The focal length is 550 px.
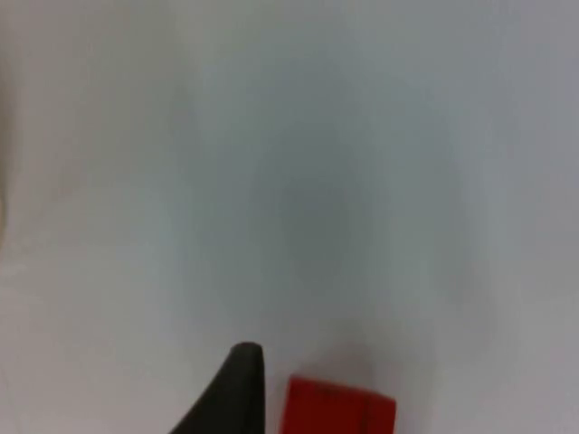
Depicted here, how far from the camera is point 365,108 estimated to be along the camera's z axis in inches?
13.64

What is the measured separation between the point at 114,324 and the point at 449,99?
0.792 feet

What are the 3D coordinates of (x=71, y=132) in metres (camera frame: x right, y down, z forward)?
(-0.133, -0.062, 0.341)

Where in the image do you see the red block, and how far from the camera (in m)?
(339,412), 0.249 m

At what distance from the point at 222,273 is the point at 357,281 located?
0.251 ft

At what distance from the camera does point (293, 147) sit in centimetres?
33.7

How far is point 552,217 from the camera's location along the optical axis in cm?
32.2

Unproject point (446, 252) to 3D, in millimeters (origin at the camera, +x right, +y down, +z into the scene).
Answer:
(90, 11, 315)

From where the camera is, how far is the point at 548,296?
0.306m

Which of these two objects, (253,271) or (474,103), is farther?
(474,103)

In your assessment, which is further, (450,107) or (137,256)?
(450,107)

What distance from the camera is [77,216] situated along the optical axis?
322 millimetres

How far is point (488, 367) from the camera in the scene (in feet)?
0.965

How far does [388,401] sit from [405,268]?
0.273 feet

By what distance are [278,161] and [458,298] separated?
0.131 metres

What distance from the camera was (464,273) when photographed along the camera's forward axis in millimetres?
311

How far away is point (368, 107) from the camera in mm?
347
